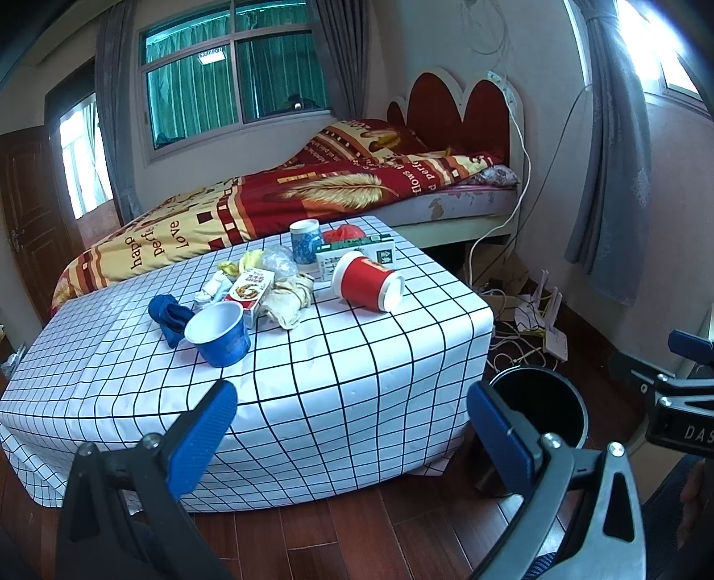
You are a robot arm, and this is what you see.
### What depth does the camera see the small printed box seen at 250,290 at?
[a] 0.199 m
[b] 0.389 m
b

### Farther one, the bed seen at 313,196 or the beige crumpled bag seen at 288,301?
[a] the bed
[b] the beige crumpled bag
a

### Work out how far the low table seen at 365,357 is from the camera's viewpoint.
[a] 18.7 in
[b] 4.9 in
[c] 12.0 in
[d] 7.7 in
c

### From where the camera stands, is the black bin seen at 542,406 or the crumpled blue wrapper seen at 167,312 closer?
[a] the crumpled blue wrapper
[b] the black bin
a

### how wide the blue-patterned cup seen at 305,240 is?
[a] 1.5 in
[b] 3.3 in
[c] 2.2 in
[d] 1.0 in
c

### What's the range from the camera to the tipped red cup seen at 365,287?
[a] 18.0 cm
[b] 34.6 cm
b

